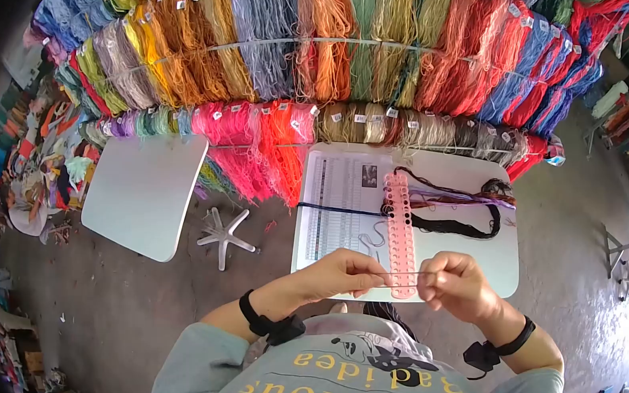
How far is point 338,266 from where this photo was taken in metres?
0.322

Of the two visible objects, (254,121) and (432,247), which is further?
(254,121)

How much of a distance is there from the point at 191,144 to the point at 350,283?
0.588 m

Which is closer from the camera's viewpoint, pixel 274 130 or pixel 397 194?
pixel 397 194

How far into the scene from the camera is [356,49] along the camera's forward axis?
17.14 inches

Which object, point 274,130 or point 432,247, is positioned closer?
point 432,247

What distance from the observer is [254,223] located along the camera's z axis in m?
1.471

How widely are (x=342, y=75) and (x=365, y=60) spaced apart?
6.6cm

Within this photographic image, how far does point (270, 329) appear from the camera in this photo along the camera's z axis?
0.339 metres

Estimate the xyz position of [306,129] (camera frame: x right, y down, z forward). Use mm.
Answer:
(-23, -169, 600)

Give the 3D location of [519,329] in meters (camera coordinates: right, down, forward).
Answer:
(0.278, 0.181, 0.211)

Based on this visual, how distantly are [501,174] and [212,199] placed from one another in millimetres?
1543

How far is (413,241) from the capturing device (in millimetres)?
524

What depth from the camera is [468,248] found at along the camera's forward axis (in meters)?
0.500

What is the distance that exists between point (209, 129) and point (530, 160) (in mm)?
954

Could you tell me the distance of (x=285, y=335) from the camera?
348 millimetres

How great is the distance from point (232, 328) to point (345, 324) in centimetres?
23.5

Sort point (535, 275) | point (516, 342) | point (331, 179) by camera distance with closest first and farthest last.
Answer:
point (516, 342) < point (331, 179) < point (535, 275)

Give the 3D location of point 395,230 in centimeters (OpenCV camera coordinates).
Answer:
(18.2, 7.6, 53.0)

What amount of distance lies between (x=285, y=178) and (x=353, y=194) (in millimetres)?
317

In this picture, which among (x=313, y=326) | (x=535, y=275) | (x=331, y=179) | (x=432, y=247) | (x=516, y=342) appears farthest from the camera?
(x=535, y=275)

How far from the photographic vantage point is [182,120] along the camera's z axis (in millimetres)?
631

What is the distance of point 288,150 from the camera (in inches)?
27.33
